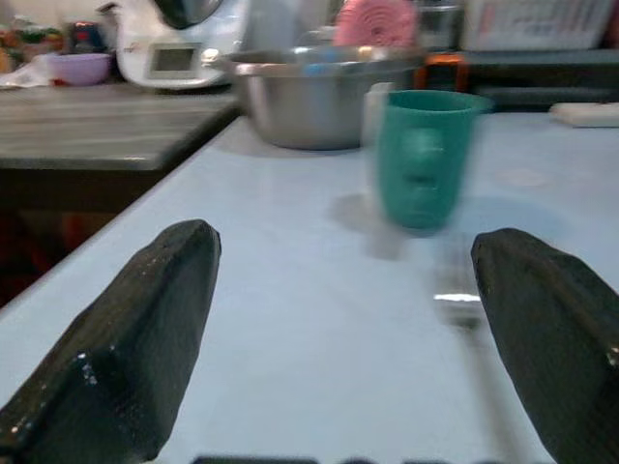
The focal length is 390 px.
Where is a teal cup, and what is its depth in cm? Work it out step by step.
Pixel: (423, 158)
Edge pixels: (376, 139), (465, 170)
Apparent span = √((465 - 376)² + (170 - 139)²) = 94 px
Physical span ≈ 6.1 cm
Distance = focal length · physical span / apparent span = 390 · 6.1 / 94 = 25.3 cm
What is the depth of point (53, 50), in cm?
99.1
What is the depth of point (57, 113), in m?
0.715
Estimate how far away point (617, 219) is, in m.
0.299
